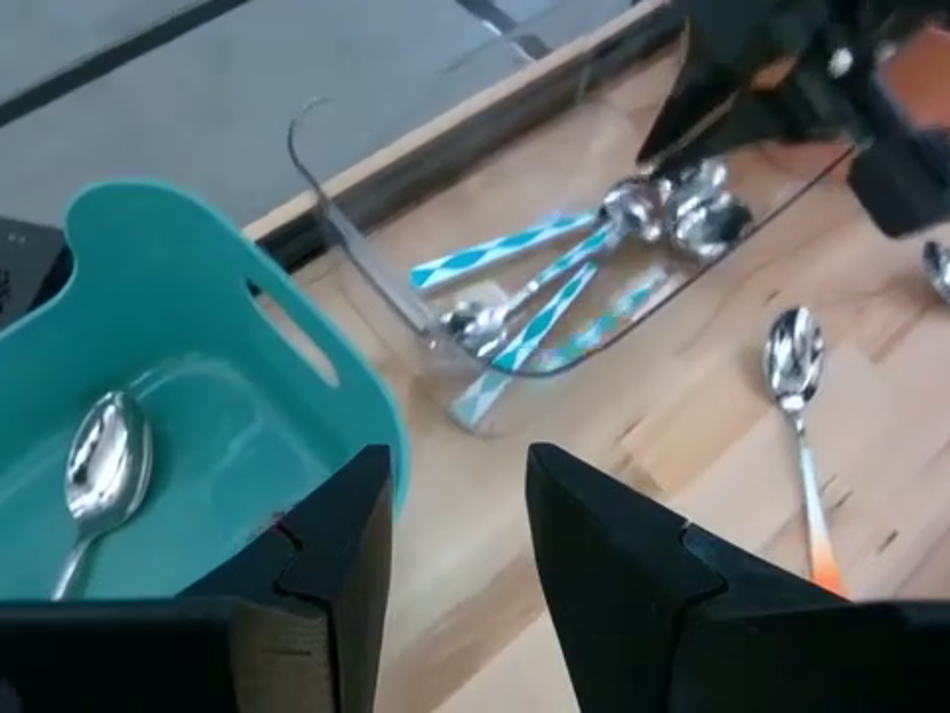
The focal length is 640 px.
Question: How far is the teal bin seen at (190, 298) from the end effector fingertips?
A. 42.7 centimeters
B. 22.7 centimeters
Answer: B

